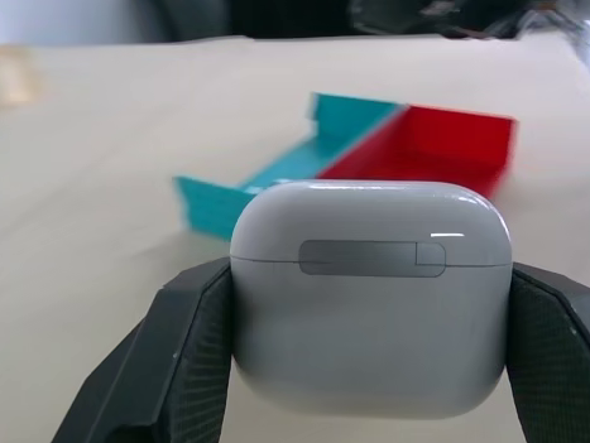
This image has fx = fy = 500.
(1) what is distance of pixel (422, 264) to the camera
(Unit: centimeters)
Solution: 8.5 cm
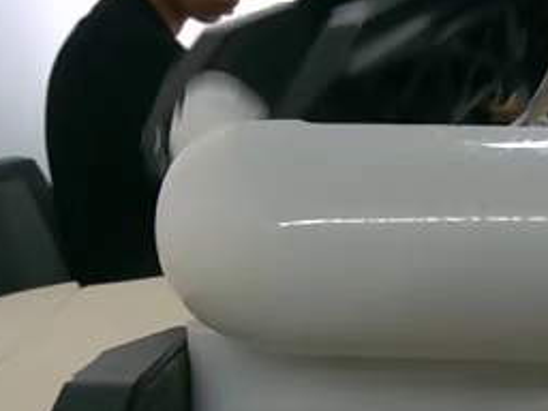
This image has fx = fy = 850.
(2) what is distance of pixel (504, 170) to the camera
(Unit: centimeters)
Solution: 7.8 cm
